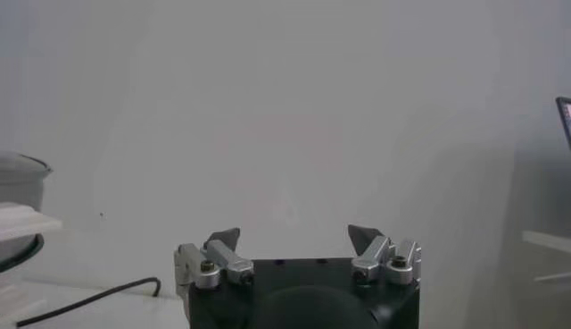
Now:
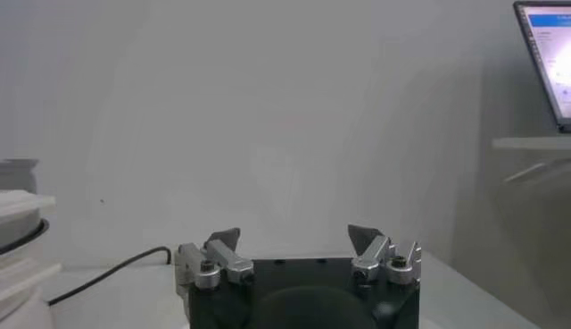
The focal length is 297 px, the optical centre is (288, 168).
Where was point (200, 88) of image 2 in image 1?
[231, 121]
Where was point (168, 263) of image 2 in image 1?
[155, 294]
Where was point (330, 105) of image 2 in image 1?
[358, 164]
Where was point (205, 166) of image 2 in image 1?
[218, 201]
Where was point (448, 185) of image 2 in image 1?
[466, 270]
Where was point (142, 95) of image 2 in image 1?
[171, 117]
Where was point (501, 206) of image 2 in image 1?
[521, 305]
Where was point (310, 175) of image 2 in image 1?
[323, 231]
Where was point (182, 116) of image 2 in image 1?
[206, 146]
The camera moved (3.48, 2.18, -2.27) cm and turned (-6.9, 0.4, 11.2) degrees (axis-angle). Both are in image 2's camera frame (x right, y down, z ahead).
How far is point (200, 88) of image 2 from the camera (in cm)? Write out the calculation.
Match in image 1: (231, 121)
Lens distortion: small
Without the rotation = (231, 121) rotated by (6.9, -0.4, -11.2) degrees = (216, 96)
Disparity in x = 216 − 200 = 16 px
Pixels from centre = 216 − 288 = -72 px
Depth = (focal length × move right − pixels from centre × move ahead) ÷ disparity = (297 × 3.48 − (-72) × (-2.27)) ÷ 16 = (1033.56 − 163.44) ÷ 16 = 870.12 ÷ 16 = 54.4 cm
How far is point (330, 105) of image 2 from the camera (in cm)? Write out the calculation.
Match in image 1: (358, 164)
Lens distortion: small
Without the rotation = (358, 164) rotated by (6.9, -0.4, -11.2) degrees = (351, 115)
Disparity in x = 351 − 330 = 21 px
Pixels from centre = 351 − 288 = 63 px
Depth = (focal length × move right − pixels from centre × move ahead) ÷ disparity = (297 × 3.48 − 63 × (-2.27)) ÷ 21 = (1033.56 − (-143.01)) ÷ 21 = 1176.57 ÷ 21 = 56.0 cm
